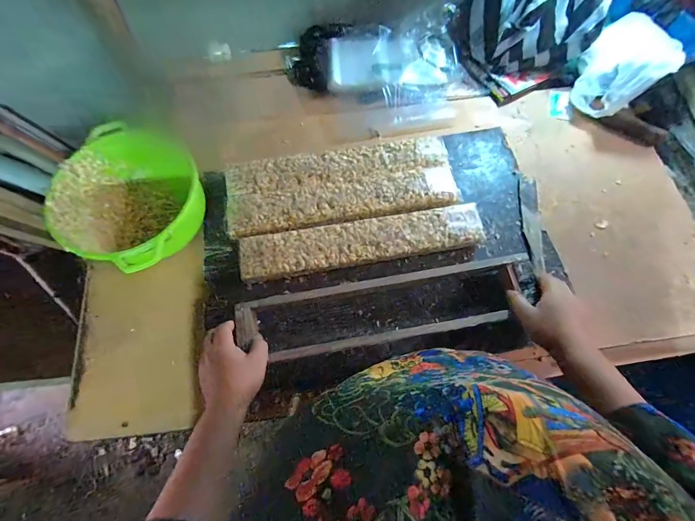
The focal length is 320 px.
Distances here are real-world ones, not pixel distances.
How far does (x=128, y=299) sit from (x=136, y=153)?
24.8 centimetres

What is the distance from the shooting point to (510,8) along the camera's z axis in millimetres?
571

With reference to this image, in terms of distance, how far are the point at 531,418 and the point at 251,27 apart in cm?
77.8

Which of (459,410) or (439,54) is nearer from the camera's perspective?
(459,410)

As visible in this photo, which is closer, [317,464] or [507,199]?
[317,464]

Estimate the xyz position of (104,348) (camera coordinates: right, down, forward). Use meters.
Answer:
(-0.361, 0.131, 0.472)

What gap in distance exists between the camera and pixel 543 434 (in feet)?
0.588

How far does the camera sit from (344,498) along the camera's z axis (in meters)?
0.172

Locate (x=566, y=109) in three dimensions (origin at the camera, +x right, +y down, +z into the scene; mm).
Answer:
(437, -302, 632)

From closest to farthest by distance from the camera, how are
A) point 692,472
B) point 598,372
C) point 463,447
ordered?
point 463,447 < point 692,472 < point 598,372

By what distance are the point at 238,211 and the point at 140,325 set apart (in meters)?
0.234

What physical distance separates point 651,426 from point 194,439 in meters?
0.471

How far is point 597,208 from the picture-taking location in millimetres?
558

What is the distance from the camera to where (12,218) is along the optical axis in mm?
962

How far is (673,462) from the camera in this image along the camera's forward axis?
295 millimetres

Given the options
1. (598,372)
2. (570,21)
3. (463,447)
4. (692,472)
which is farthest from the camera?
(570,21)

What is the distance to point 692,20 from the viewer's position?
0.601 m

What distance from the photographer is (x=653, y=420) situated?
317 millimetres

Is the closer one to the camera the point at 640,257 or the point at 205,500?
the point at 205,500

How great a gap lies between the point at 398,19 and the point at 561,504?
788 millimetres

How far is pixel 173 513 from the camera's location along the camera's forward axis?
0.966 feet

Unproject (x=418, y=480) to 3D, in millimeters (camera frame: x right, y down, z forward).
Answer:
(39, 121, 174)

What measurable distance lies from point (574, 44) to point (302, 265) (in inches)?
25.69
